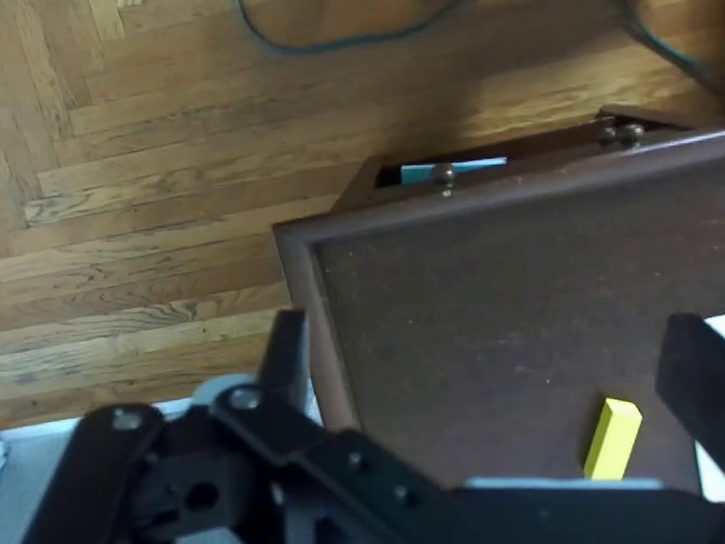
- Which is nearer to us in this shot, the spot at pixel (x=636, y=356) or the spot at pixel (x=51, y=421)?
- The spot at pixel (x=636, y=356)
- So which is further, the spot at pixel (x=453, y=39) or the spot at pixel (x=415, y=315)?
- The spot at pixel (x=453, y=39)
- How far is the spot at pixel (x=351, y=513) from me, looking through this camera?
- 8.4cm
